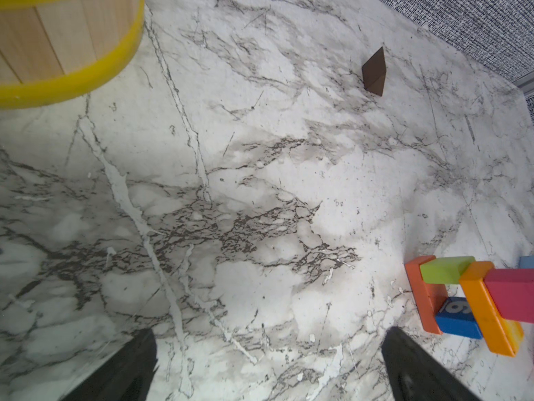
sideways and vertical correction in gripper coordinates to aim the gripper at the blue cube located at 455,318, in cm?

The gripper should go 15.5 cm right and 7.2 cm down.

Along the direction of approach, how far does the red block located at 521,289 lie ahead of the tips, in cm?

Still 4.9 cm.

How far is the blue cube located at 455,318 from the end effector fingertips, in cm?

18.4 cm from the fingertips.

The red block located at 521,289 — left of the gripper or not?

no

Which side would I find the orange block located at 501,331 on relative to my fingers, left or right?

It's right for the orange block located at 501,331.

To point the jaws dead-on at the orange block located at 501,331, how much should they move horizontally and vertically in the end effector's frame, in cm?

You'd move 16.9 cm right and 6.0 cm down.

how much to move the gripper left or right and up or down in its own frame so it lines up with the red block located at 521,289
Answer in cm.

You'd move 16.7 cm right and 2.3 cm down.

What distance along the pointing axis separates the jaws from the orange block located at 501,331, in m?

0.049 m along the approach axis.

